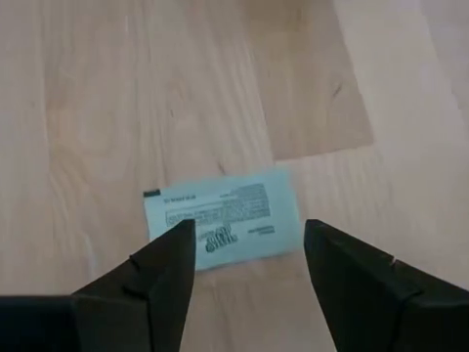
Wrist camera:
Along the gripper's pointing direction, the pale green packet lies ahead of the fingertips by 0.9 inches.
